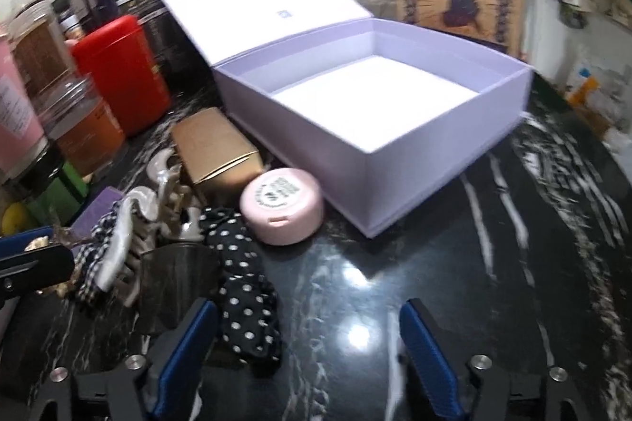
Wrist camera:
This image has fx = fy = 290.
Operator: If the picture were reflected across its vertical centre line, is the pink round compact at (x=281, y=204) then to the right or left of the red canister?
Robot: Left.
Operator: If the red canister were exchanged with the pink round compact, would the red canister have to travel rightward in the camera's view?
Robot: Yes.
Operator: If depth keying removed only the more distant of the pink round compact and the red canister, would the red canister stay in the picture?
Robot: No.
